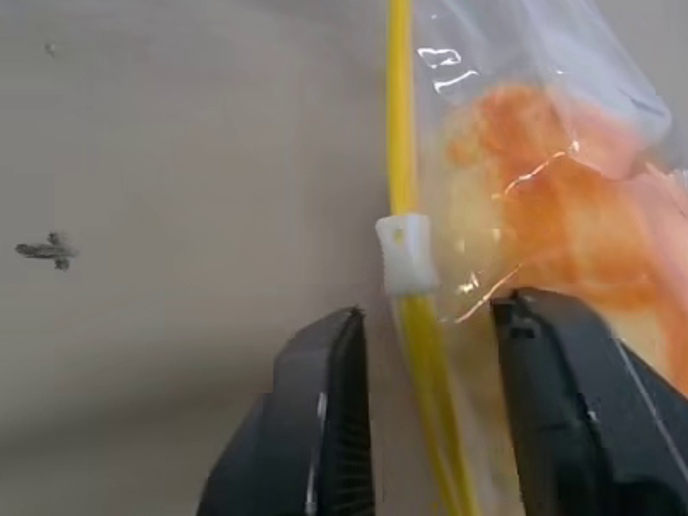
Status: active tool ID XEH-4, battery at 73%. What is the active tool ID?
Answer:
The active tool ID is XEH-4.
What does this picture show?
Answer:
It shows two dark gripper fingers on either side of the yellow seal of a clear zip bag that has a white slider.
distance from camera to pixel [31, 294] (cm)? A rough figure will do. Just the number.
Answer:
11
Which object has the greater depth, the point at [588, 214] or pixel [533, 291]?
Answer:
point at [588, 214]
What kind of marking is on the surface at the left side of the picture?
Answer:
A small dark smudge
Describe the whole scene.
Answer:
A clear plastic zip bag with a yellow seal strip and a white slider lies on a plain greyish surface. Something orange and pale yellow shows through the bag on the right. Two dark gripper fingers reach in from the bottom, one on each side of the strip.
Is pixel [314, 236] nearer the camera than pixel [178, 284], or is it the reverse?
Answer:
pixel [178, 284]
